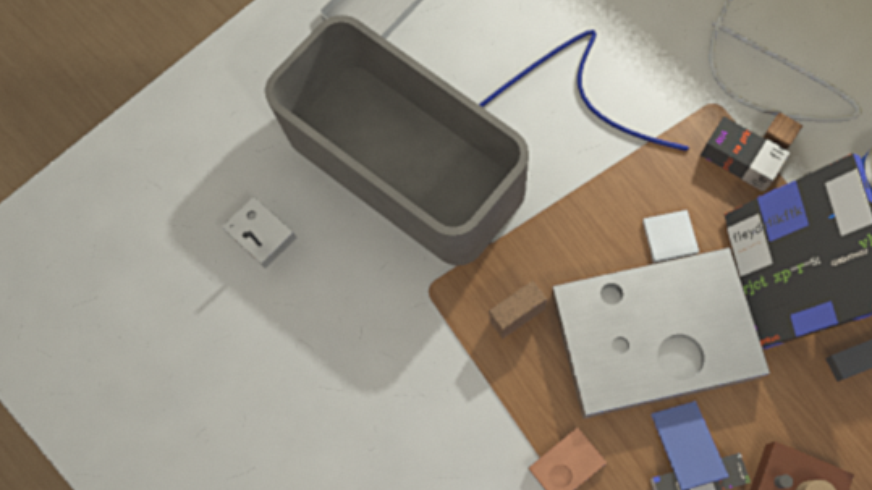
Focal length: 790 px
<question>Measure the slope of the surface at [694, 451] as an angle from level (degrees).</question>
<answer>15 deg.</answer>
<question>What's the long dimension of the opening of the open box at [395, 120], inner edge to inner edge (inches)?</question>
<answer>10.3 inches.</answer>
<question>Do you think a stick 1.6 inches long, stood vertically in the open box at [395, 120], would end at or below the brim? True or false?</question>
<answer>True.</answer>
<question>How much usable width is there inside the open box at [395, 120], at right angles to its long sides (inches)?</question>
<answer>4.7 inches.</answer>
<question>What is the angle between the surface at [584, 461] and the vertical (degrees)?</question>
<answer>90 deg.</answer>
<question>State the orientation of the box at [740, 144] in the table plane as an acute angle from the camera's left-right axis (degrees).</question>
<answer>34 deg.</answer>
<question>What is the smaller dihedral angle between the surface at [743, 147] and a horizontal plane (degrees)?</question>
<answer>0 deg.</answer>
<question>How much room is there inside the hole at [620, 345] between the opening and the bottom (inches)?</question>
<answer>0.3 inches.</answer>
